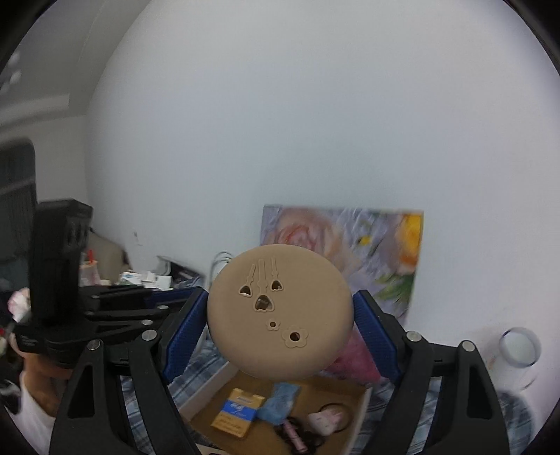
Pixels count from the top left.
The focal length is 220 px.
> Find the depth of pixel (188, 238).
Around 0.660 meters.
> Guess how far pixel (292, 414) is from the lens.
Around 0.250 meters.
> Along the viewing direction, how far away is pixel (337, 61)?
Around 0.301 meters.
